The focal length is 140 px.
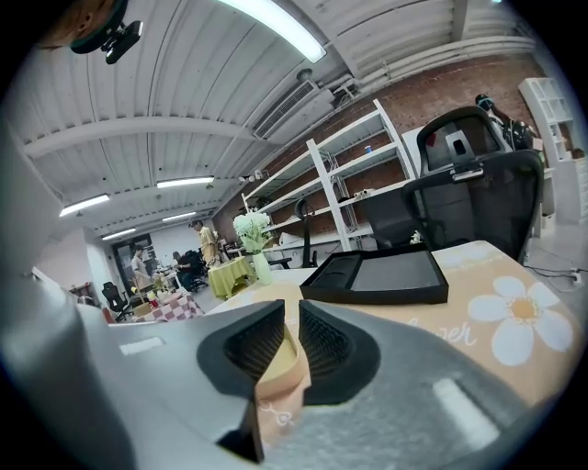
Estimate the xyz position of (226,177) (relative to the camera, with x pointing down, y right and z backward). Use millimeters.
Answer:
(-1632, -1928, -3740)

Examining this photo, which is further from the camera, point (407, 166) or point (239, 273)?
point (239, 273)

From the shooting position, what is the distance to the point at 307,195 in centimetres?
270.2

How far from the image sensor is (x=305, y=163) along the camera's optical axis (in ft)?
7.145

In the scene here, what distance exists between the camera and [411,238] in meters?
1.028

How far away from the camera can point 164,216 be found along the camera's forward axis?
149.02 inches

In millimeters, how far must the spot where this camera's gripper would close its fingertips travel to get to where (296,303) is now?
259

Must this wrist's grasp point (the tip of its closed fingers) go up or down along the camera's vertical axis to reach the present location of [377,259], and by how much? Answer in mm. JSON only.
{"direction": "down", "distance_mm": 29}

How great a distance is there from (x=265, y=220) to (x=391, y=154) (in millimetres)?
1922

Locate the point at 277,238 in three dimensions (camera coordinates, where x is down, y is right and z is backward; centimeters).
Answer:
(11.7, -30.4, -286.4)

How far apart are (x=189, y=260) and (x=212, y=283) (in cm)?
314.0

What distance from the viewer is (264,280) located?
1.667 feet

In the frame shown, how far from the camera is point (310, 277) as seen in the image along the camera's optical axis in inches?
14.39

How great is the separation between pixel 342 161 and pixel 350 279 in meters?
2.306

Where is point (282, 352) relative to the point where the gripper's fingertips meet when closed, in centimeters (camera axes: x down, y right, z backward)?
(14.4, -0.8, -7.8)

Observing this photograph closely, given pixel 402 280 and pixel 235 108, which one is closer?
pixel 402 280

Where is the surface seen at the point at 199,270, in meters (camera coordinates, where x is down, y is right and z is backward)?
(1.265, -3.065, -4.069)

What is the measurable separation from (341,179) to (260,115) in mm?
1776

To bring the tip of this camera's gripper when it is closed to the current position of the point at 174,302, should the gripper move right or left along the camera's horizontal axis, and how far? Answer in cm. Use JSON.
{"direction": "left", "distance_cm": 106.3}

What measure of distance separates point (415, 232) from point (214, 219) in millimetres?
6766

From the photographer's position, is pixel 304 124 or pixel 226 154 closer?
pixel 304 124

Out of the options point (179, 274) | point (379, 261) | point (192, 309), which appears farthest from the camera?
point (179, 274)

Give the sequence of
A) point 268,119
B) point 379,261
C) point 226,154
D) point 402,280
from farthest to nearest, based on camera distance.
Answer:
point 226,154 → point 268,119 → point 379,261 → point 402,280

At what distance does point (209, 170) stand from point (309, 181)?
2456mm

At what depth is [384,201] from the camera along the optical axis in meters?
1.187

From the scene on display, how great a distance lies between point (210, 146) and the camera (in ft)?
7.250

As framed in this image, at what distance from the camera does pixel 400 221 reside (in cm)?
107.8
